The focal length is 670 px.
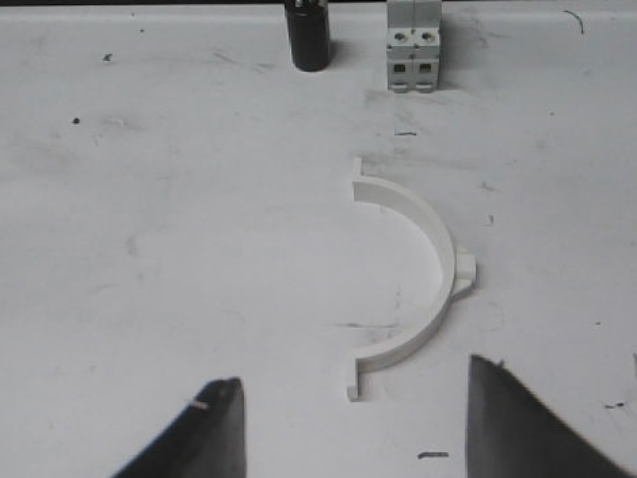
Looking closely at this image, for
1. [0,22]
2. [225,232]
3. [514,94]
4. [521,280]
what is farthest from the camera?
[0,22]

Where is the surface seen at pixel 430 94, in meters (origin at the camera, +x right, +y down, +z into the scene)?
(0.079, -0.102, 0.470)

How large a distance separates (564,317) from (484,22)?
0.813 ft

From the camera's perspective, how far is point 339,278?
39.8 centimetres

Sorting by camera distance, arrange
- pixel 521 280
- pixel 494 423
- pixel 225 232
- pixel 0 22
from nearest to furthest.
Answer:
pixel 494 423 → pixel 521 280 → pixel 225 232 → pixel 0 22

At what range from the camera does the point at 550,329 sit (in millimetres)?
366

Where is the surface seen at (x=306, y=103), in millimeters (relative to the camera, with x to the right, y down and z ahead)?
(-8, -96, 476)

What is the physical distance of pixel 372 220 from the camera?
41.8 cm

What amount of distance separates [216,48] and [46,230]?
0.187 meters

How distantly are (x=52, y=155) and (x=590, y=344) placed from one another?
1.204ft

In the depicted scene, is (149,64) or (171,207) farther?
(149,64)

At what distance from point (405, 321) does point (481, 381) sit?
0.276m

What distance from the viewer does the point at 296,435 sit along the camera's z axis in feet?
1.144

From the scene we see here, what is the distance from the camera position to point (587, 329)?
0.364 meters

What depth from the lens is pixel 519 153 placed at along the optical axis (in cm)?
43.4

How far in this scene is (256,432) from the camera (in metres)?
0.351

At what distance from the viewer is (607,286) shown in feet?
1.236

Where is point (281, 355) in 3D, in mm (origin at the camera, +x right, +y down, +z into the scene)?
(-21, 65, 374)

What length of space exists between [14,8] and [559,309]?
1.583 feet

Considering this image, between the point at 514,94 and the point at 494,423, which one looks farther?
the point at 514,94

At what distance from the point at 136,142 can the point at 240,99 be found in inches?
3.11

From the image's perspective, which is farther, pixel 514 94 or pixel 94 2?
pixel 94 2

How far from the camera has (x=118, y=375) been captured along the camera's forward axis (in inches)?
14.82
